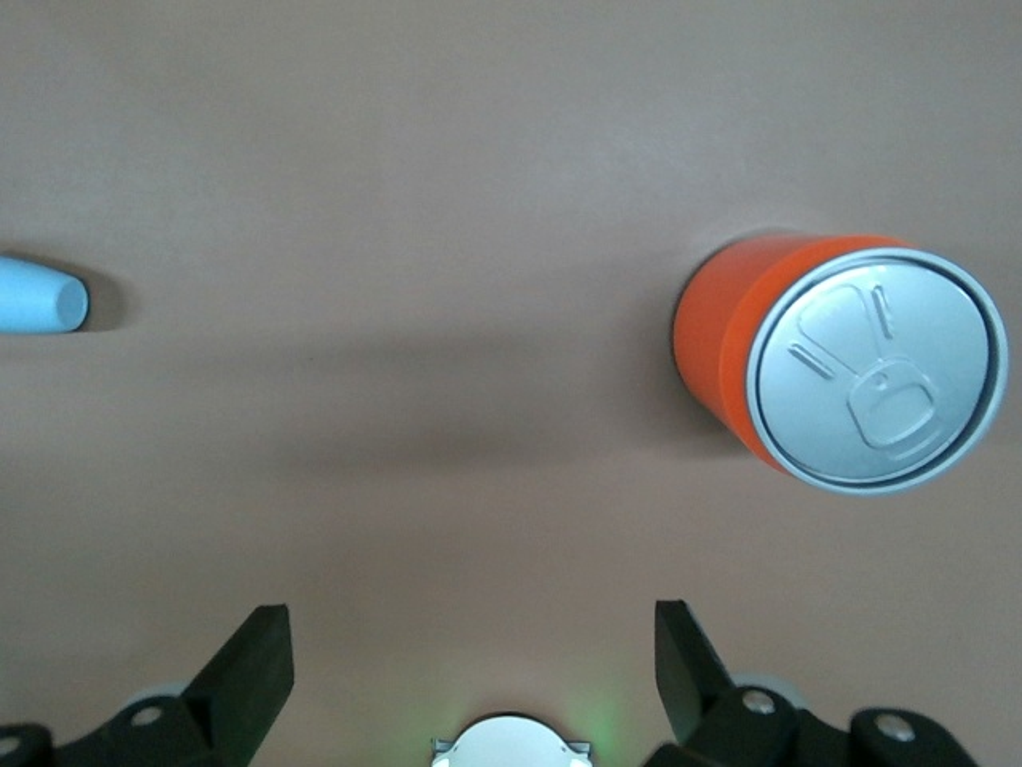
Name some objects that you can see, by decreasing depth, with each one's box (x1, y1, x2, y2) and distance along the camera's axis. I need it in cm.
1. light blue marker: [0, 254, 89, 334], 56.7 cm
2. orange can: [672, 233, 1008, 495], 40.0 cm

